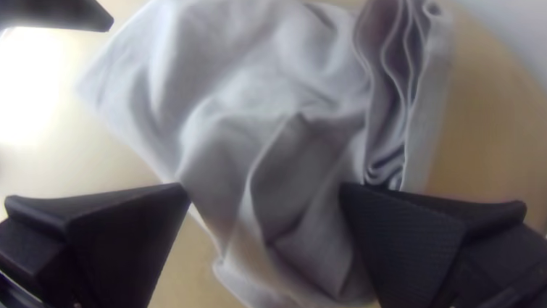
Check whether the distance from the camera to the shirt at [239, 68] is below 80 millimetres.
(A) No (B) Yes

(A) No

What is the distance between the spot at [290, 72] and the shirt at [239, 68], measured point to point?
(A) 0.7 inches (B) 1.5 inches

(B) 1.5 inches

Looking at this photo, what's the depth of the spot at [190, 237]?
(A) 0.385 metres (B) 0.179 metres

(B) 0.179 metres

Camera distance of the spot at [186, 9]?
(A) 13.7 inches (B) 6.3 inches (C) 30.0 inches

(B) 6.3 inches

